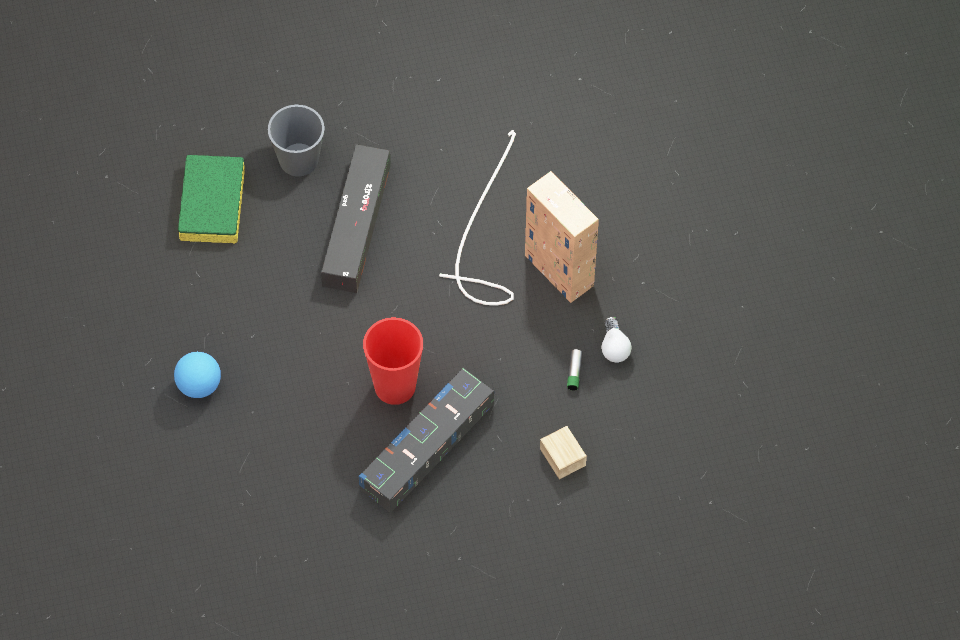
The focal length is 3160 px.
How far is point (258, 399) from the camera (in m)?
3.88
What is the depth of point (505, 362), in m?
3.90
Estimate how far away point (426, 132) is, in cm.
406.2
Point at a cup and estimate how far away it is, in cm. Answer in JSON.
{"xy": [296, 138], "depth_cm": 404.1}
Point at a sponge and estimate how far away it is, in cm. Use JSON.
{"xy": [211, 199], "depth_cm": 398.3}
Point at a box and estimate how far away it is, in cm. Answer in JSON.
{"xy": [561, 236], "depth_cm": 383.3}
